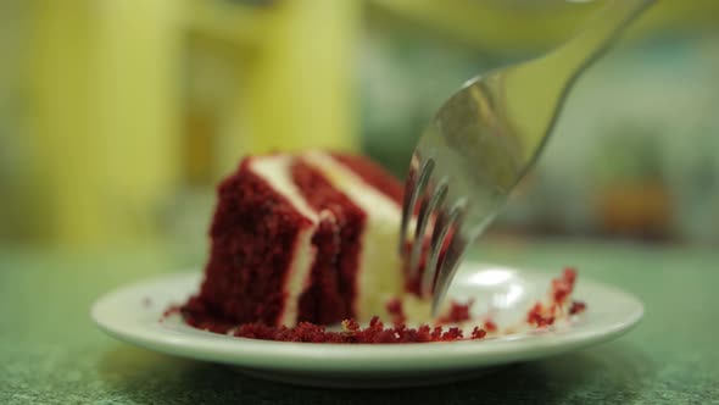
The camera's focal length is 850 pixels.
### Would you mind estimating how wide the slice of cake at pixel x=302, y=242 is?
2.8 in

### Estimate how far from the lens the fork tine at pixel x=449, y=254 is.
11.7 in

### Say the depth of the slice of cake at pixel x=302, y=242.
12.9 in

